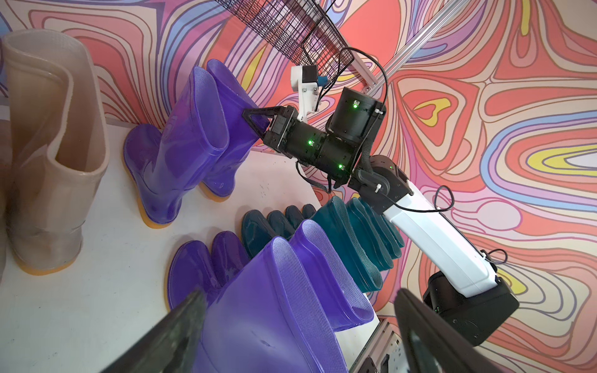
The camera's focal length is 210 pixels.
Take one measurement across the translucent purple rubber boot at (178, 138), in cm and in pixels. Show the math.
Physical size ≈ 24.2 cm
Edges: (139, 193), (216, 87)
Size in pixels = sqrt((216 - 139)^2 + (193 - 87)^2) = 131 px
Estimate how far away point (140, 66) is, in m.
0.452
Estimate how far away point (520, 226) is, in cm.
56.9
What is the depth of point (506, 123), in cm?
59.3
